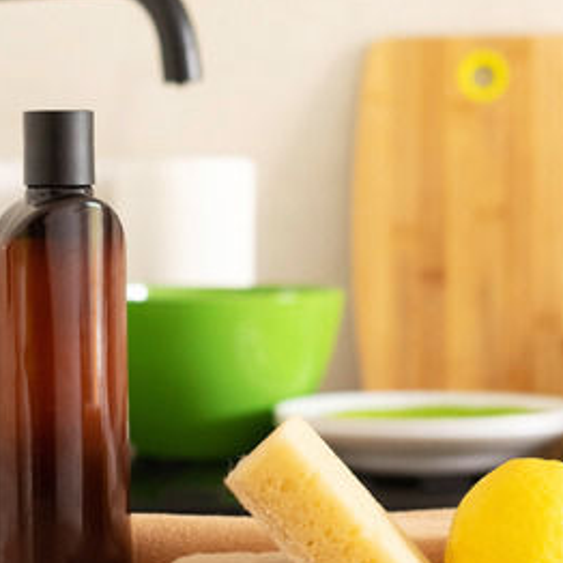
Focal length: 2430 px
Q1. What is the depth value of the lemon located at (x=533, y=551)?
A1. 93.8 cm

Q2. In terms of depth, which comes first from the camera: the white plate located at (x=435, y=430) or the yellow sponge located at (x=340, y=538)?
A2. the yellow sponge

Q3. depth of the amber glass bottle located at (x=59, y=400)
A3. 96.0 cm

